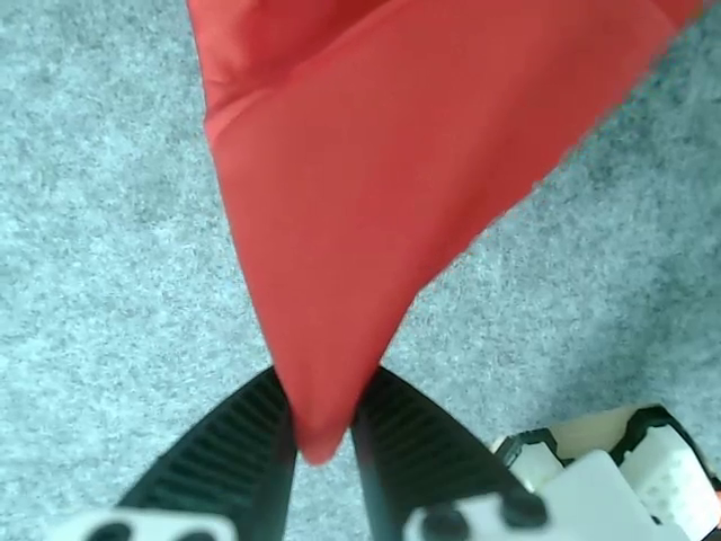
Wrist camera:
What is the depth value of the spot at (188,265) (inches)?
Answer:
7
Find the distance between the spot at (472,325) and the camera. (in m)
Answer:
0.19
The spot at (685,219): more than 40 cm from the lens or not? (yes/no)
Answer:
no
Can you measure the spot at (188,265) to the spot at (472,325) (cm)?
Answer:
10
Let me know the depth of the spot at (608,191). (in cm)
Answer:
17
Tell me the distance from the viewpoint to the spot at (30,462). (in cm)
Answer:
21
